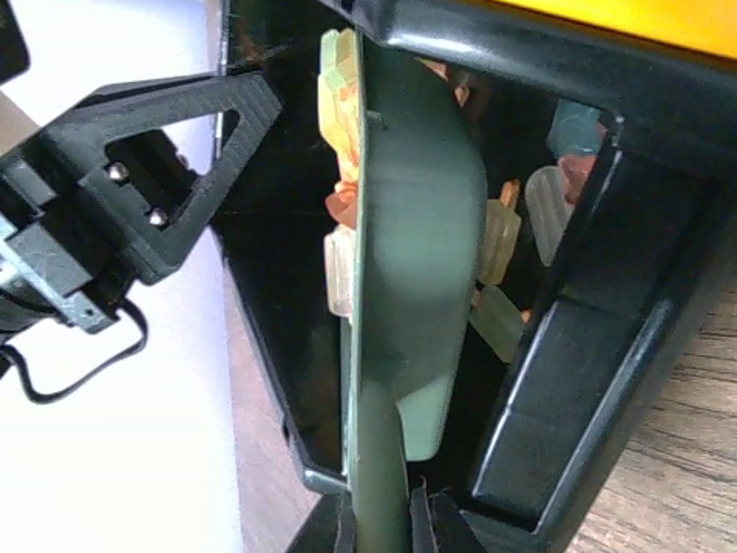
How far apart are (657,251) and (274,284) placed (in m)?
0.140

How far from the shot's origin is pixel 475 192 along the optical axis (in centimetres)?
10.7

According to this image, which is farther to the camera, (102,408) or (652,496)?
(102,408)

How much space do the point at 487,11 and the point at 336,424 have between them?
101mm

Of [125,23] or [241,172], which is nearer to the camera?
[241,172]

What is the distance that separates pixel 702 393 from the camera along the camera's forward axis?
0.136m

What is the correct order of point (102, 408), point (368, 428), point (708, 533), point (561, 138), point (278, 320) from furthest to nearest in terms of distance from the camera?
1. point (102, 408)
2. point (278, 320)
3. point (561, 138)
4. point (708, 533)
5. point (368, 428)

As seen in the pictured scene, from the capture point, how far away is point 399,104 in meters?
0.119

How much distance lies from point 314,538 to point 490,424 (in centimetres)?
5.7

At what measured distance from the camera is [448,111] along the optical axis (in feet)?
0.401

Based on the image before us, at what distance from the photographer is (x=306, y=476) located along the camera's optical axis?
139mm

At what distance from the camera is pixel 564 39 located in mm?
84

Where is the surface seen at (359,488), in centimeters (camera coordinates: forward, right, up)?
(8.6, -0.1, -3.1)

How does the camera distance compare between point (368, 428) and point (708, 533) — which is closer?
point (368, 428)

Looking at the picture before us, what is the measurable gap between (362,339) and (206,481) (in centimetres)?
66.8

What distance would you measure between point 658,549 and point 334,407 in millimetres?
90

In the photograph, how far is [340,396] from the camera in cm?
16.0

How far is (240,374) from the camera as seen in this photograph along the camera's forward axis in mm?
619

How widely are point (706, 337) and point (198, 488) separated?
0.675 meters

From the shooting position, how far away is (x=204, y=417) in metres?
0.707

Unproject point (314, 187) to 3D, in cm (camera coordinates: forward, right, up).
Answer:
(25.0, -2.2, 3.6)

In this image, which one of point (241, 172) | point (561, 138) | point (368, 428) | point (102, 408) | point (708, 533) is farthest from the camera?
point (102, 408)

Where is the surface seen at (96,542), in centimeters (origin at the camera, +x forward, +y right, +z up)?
(65.5, -30.4, -29.8)
